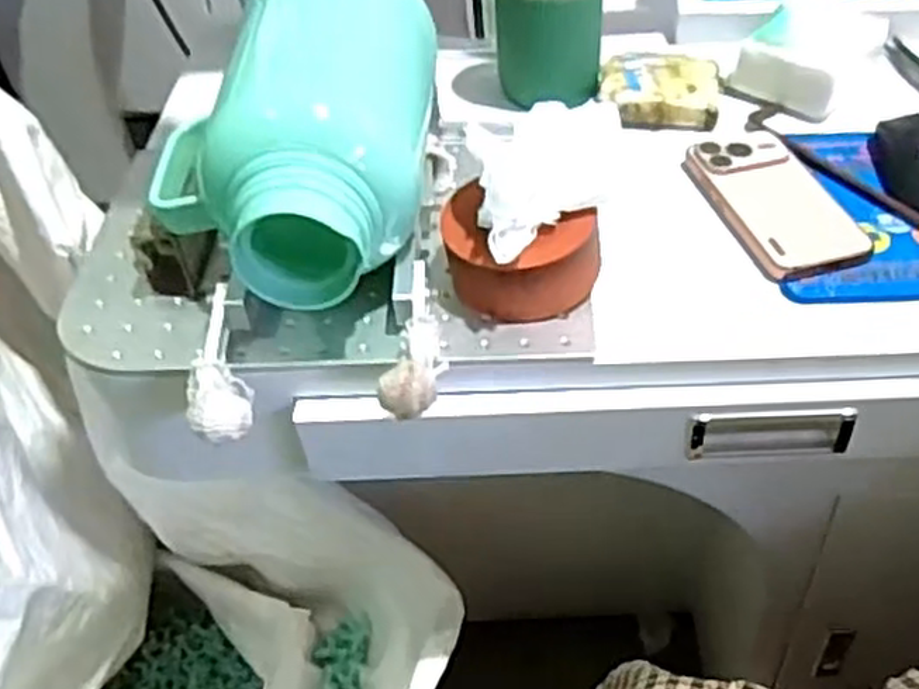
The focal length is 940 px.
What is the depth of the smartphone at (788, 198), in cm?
67.8
